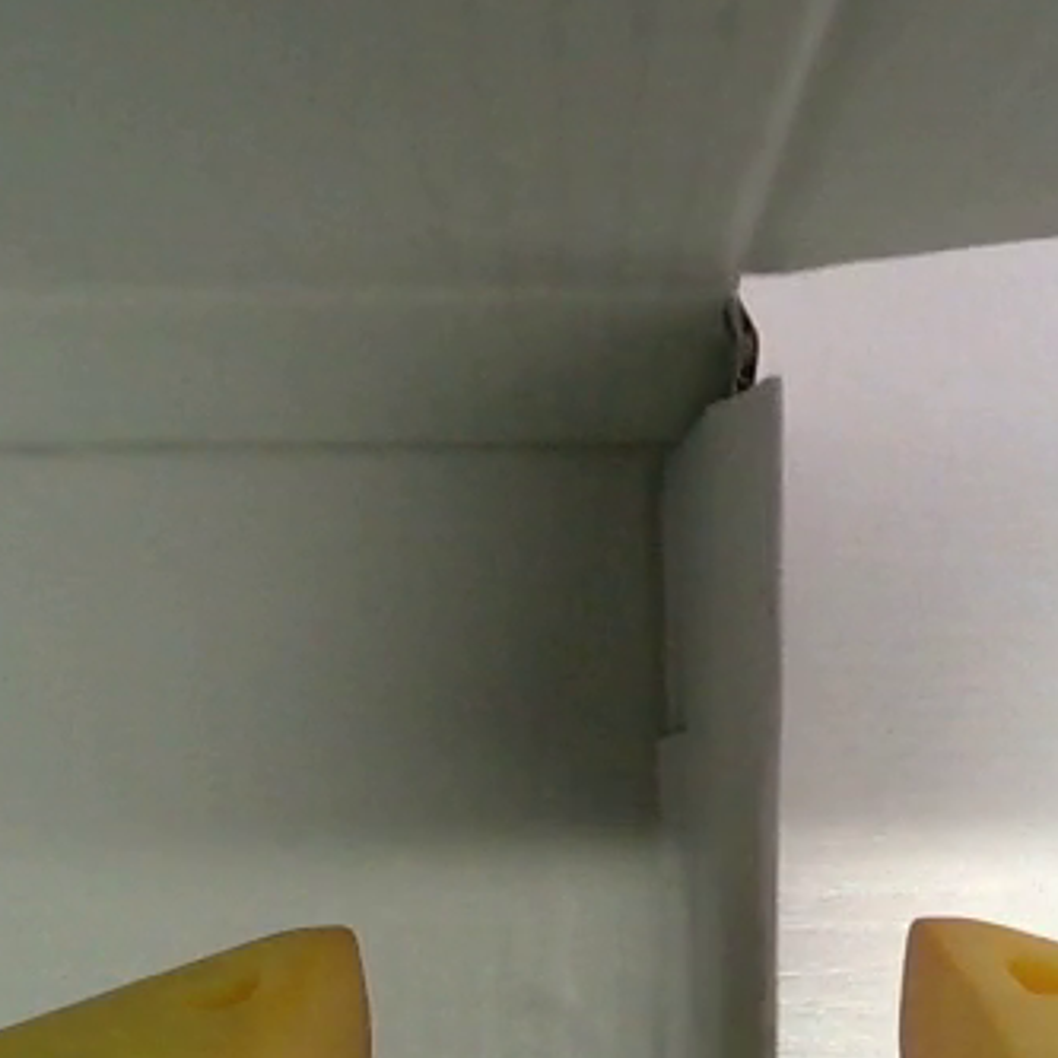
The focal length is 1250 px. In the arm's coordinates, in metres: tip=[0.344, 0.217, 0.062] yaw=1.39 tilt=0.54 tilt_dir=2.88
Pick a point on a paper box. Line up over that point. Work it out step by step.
Paper box: at (141, 675)
Where the gripper would land: (611, 865)
Gap right in the image: about -0.053 m
Gap up in the image: about 0.022 m
Image right, in the arm's axes = (cos(yaw), sin(yaw)) = (cos(1.39), sin(1.39)) = (0.180, 0.984)
Image up, in the arm's axes = (-sin(yaw), cos(yaw)) = (-0.984, 0.180)
Move = gap right * image right + gap up * image up = -0.053 * (0.180, 0.984) + 0.022 * (-0.984, 0.180) = (-0.031, -0.048) m
New position = tip + move = (0.344, 0.217) + (-0.031, -0.048) = (0.313, 0.169) m
Distance to move = sqrt((-0.031)^2 + (-0.048)^2) = 0.057 m
Lined up already (within 0.02 m)? 0.057 >= 0.02, so no
